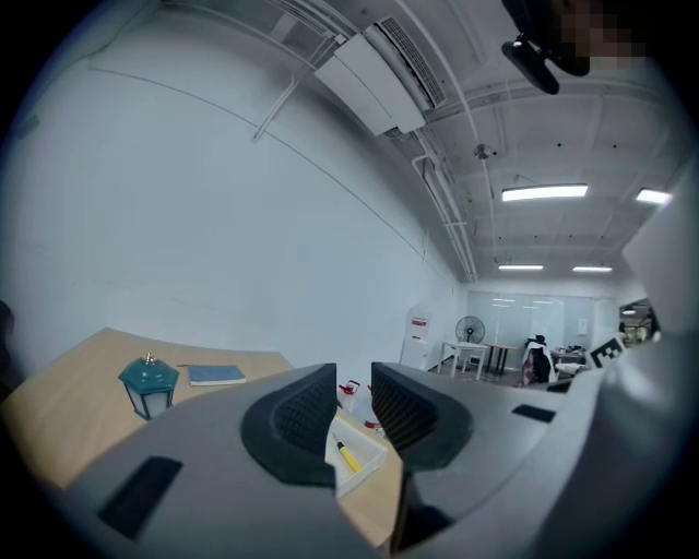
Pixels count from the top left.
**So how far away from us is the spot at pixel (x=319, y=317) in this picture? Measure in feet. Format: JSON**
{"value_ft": 3.9}

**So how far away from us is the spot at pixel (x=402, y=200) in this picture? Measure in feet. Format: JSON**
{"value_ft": 7.0}

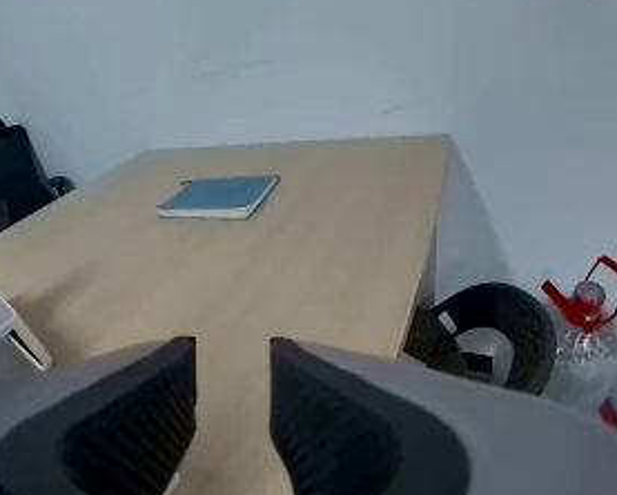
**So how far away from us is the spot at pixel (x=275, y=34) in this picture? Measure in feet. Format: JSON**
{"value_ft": 2.2}

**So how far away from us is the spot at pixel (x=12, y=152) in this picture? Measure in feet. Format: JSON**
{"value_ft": 4.6}

